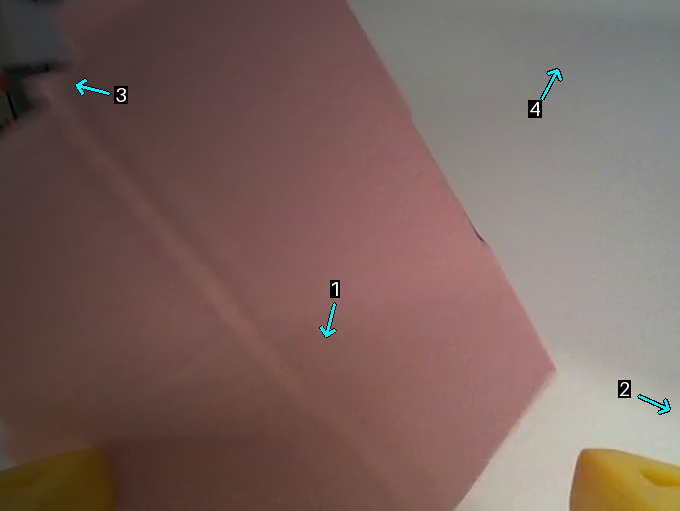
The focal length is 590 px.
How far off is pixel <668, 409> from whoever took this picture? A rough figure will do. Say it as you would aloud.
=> two hundred twenty-eight millimetres
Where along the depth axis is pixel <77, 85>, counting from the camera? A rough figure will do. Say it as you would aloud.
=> eighty-one millimetres
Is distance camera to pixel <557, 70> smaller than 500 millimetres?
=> yes
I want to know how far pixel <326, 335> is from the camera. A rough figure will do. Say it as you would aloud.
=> ninety-eight millimetres
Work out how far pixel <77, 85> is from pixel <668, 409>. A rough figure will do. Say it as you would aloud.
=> two hundred thirty-six millimetres
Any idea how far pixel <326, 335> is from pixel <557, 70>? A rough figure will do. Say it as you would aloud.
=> two hundred ninety-two millimetres
